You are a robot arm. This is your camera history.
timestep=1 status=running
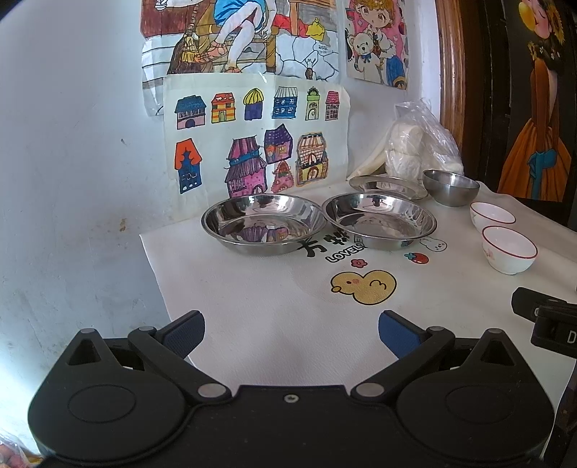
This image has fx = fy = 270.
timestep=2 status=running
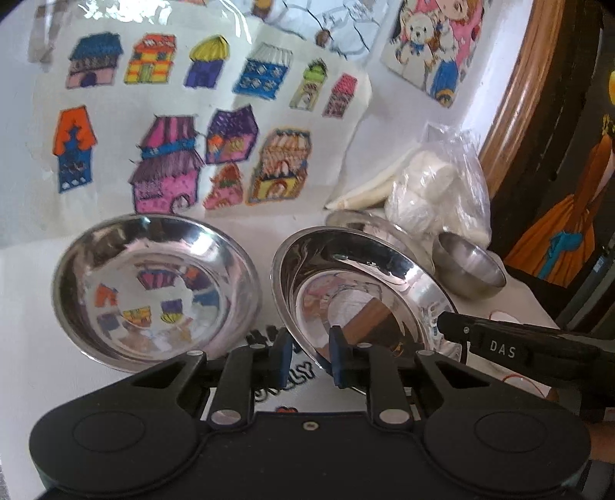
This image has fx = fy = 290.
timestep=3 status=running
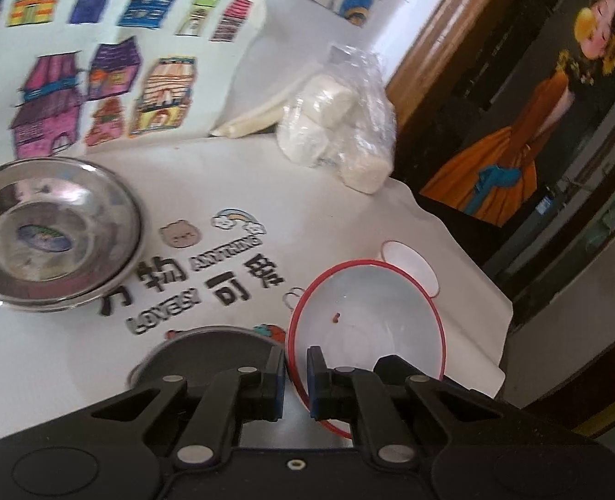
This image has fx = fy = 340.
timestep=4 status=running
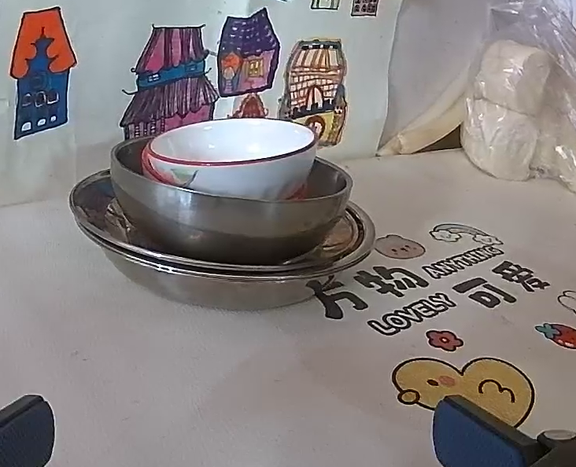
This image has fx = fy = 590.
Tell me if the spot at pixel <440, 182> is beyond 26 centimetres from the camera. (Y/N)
Y

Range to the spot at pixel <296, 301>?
30.2 centimetres

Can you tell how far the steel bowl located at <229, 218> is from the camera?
26.5 centimetres

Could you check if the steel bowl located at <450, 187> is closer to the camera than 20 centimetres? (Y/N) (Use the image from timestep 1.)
N

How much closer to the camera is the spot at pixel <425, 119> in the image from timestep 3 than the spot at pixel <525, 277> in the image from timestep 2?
12.2 centimetres

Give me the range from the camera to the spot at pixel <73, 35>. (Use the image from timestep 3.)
20.3 centimetres

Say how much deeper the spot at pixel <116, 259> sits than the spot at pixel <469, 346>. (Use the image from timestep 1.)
27.7 centimetres

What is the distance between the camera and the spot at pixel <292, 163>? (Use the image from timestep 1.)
48.7 centimetres

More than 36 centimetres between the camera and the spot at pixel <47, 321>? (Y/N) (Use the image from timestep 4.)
N

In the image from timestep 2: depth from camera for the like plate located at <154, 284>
21.0 centimetres

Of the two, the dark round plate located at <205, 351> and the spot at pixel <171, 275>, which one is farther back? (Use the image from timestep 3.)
the spot at pixel <171, 275>

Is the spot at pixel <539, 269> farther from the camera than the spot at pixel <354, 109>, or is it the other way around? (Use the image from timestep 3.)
the spot at pixel <539, 269>

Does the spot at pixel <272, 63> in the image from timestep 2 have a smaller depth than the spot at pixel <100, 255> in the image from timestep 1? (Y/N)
Y

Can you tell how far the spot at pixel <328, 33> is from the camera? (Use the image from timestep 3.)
48.5 centimetres

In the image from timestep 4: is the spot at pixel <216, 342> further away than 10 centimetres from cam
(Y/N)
Y

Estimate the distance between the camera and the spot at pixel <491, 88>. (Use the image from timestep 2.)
45.8 centimetres

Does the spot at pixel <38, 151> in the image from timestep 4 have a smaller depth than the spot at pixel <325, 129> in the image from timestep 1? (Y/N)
Y

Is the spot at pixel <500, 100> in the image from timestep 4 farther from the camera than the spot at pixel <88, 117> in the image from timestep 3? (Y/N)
Y

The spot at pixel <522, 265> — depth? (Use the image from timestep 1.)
24.4 centimetres

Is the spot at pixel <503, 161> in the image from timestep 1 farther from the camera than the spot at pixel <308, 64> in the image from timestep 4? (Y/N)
Y

